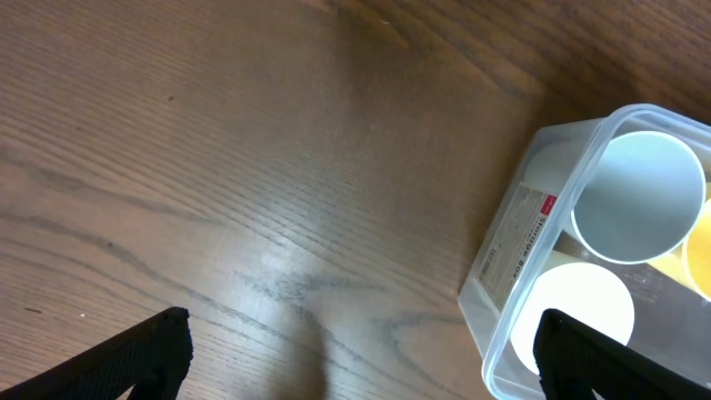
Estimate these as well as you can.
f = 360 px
forward gripper travel left to the container at column 670, row 339 ... 0.161 meters
in-hand camera vertical offset from the gripper axis to the container at column 670, row 339 ... down 0.178 meters
distance, fingertips to the yellow cup at column 682, row 265 ... 0.228 meters
left or right from the jaws to the container at column 670, row 339 ... right
